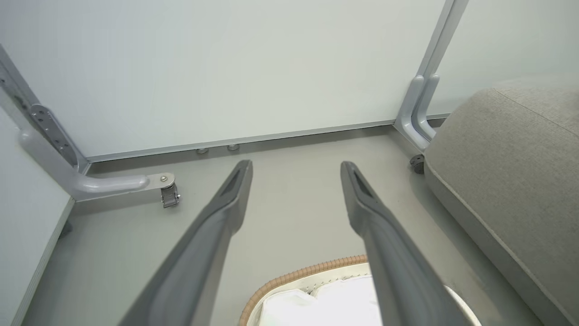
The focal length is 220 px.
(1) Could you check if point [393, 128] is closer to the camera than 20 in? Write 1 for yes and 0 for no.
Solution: 0
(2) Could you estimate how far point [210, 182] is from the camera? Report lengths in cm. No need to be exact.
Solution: 61 cm
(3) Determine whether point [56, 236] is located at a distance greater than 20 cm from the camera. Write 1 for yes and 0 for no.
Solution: 1
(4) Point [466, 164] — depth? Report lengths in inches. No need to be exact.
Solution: 18 in
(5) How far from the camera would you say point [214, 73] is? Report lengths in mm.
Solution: 497 mm
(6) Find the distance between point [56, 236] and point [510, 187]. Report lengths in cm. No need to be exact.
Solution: 84 cm
